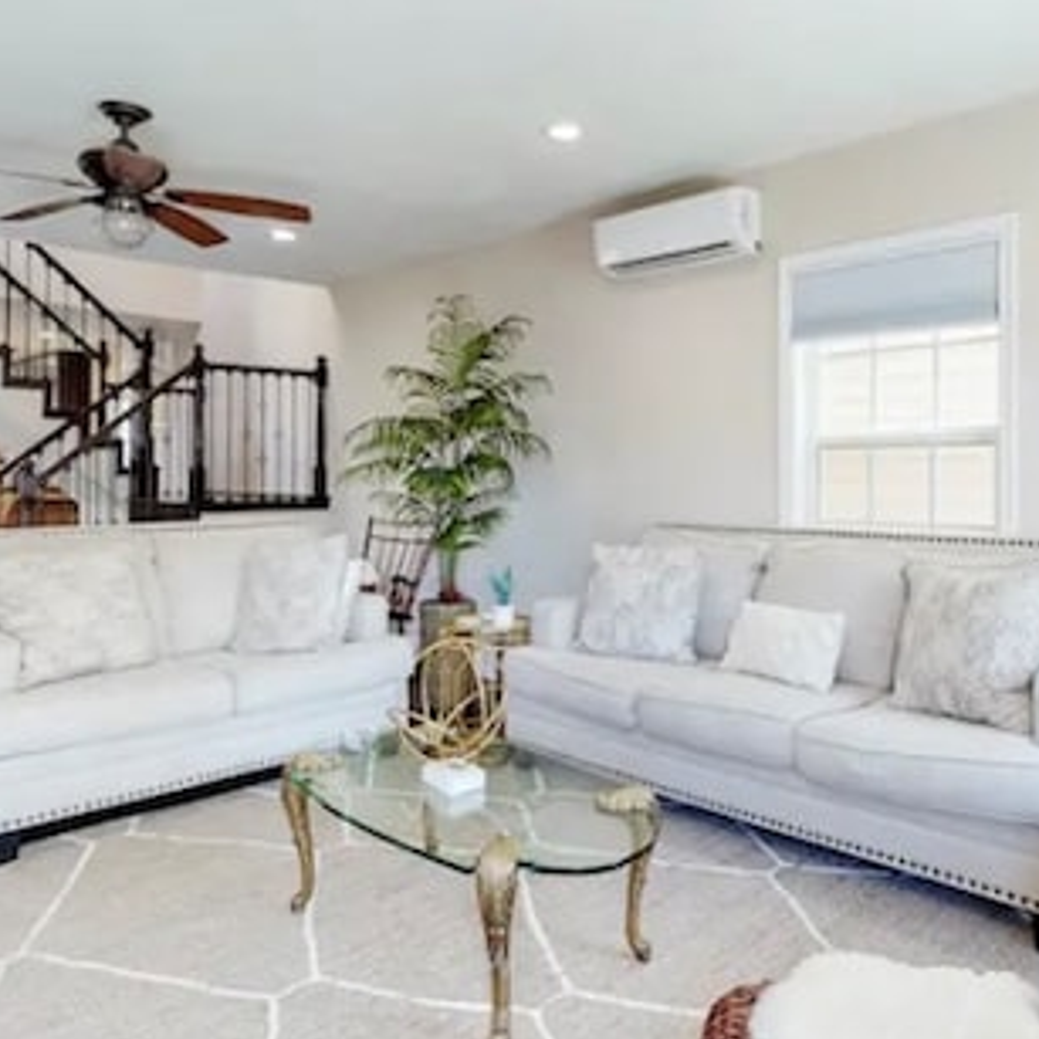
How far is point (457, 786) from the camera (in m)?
2.588
